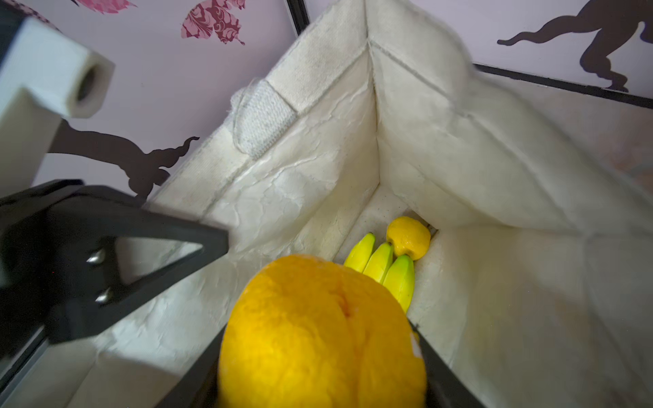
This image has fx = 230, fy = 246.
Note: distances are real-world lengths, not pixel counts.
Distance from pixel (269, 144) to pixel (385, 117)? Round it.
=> 9 centimeters
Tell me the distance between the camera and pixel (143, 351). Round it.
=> 16 centimeters
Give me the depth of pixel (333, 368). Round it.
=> 6 centimeters
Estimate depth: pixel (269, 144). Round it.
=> 14 centimeters
